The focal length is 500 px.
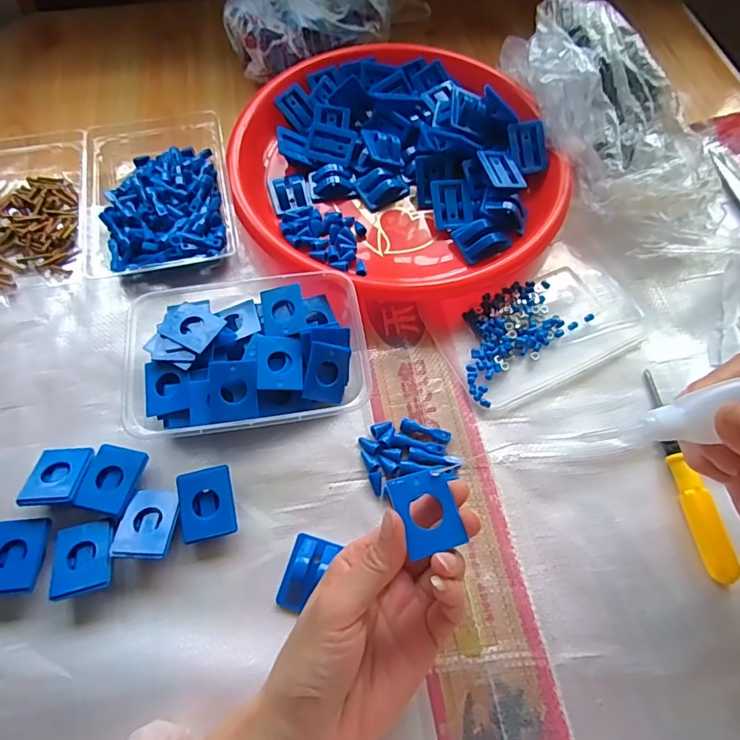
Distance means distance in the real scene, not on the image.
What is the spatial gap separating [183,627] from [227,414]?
5.17 inches

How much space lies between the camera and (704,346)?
40.3 cm

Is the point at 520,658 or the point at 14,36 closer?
the point at 520,658

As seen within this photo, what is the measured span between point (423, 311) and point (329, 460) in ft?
0.471

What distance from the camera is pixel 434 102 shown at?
468mm

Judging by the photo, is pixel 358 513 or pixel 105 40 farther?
pixel 105 40

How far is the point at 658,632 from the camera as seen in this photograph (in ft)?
1.040

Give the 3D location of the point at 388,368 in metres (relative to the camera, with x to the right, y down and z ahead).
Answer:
(0.014, -0.002, 0.386)

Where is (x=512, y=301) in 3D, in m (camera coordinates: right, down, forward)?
(0.116, -0.057, 0.406)

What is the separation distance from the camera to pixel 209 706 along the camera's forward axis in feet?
0.937

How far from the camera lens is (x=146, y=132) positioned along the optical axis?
0.481m

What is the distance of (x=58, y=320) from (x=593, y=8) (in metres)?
0.555

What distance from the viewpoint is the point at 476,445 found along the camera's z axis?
0.361 m

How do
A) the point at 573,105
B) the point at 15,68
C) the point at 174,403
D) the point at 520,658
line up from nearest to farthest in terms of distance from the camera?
the point at 520,658 → the point at 174,403 → the point at 573,105 → the point at 15,68

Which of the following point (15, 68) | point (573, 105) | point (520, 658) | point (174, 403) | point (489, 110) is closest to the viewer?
point (520, 658)

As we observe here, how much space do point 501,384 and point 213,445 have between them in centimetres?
21.9

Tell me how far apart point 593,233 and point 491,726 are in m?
0.374

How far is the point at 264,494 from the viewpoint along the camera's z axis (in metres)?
0.344

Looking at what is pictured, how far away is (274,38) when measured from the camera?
1.594ft

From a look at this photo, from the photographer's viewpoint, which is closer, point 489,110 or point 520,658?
point 520,658

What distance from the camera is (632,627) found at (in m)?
0.318

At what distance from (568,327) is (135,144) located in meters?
0.436

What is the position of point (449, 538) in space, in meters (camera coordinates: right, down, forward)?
(0.040, 0.085, 0.255)
